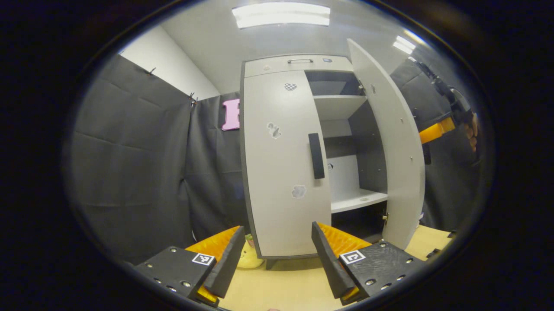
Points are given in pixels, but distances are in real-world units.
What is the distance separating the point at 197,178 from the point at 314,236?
3.740 feet

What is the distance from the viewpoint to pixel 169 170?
81.3 centimetres

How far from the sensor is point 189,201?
972mm

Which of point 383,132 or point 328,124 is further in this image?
point 328,124

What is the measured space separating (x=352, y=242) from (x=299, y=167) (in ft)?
1.139

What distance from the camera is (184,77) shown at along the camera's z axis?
1366 mm

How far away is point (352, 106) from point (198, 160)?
1167mm

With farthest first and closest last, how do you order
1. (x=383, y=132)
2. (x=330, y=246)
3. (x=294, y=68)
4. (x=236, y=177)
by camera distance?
(x=236, y=177)
(x=294, y=68)
(x=383, y=132)
(x=330, y=246)

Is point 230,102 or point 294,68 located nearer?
point 294,68

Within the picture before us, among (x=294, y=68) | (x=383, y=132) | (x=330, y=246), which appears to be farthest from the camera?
(x=294, y=68)

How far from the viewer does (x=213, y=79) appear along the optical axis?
216.3cm

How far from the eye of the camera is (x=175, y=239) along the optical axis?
0.634 meters

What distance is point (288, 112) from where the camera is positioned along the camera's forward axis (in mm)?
464

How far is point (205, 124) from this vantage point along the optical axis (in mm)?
1103

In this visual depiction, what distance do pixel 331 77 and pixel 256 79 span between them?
0.362m

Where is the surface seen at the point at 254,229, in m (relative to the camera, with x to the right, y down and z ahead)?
(-0.078, 0.285, 0.417)

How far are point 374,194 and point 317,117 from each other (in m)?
0.434

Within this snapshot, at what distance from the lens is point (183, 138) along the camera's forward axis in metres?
1.008

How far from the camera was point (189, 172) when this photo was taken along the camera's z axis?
3.308 feet

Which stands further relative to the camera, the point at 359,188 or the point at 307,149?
the point at 359,188

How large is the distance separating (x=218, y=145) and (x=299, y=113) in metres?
0.841

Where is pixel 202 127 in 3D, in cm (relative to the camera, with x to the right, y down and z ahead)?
(-66.8, -31.0, 109.6)

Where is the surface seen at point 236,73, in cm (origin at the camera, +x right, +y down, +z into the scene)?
(-75.8, -180.3, 207.4)
